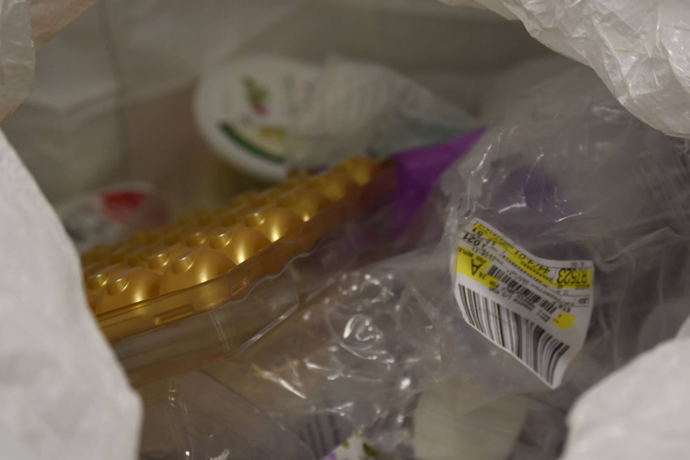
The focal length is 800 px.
How far would I have to move to get from the purple plastic item at pixel (425,173) to the white plastic lid at pixel (252,111) in a straight line? Answer: About 22.7 centimeters
Where along the depth axis is the barcode label at pixel (523,299), counting from the camera? Answer: About 34.5 centimeters
How far does the white plastic lid at pixel (252,111) lie from the point of view of this shot? Answer: About 62.9 centimeters
Along the viewing direction, how far away is the crumpled plastic bag at pixel (367,116)? Answer: About 51.9 centimeters
Where along the depth axis is the purple plastic item at pixel (425,173), counting from the camera? Answer: About 44.5 centimeters
